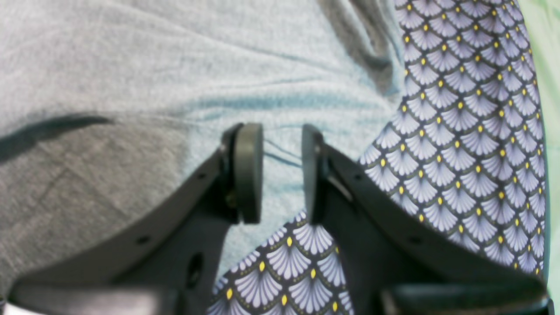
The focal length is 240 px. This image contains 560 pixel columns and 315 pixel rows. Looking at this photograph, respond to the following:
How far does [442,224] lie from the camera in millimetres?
210

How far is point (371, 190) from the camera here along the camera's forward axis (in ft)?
0.247

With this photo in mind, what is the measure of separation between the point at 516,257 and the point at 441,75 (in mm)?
185

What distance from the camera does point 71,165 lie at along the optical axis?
162mm

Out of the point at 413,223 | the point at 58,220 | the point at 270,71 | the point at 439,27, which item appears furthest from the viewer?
the point at 439,27

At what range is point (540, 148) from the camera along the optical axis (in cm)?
24.4

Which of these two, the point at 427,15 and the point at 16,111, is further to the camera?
the point at 427,15

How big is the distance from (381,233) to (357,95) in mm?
181

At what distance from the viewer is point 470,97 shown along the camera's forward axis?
240 mm

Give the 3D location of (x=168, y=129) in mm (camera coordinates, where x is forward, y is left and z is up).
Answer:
(181, 85, 22)

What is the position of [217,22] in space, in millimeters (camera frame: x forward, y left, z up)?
(204, 54, 115)

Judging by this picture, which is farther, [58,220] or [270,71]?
[270,71]

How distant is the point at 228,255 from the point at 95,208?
96 millimetres

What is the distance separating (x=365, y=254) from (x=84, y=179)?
18.4 cm

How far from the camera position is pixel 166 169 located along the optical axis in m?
0.175

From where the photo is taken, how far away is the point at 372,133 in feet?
0.710

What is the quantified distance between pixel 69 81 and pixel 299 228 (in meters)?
0.201

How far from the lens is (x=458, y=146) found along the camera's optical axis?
0.754 feet

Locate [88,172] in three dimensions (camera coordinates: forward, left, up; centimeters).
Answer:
(16.4, 13.3, -1.0)

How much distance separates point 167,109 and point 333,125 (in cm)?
13.5

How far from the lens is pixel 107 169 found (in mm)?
167

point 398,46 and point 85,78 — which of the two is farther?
point 398,46

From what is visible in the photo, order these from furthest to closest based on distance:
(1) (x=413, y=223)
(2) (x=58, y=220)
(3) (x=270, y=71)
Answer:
(3) (x=270, y=71), (2) (x=58, y=220), (1) (x=413, y=223)
